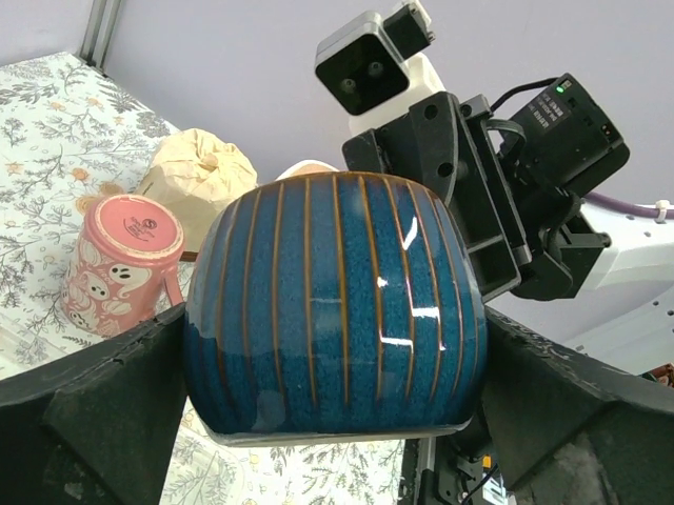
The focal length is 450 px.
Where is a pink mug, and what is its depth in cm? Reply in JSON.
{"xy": [127, 251], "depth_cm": 37.2}
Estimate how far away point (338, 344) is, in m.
0.10
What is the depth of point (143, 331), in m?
0.11
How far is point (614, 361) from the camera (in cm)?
46.5
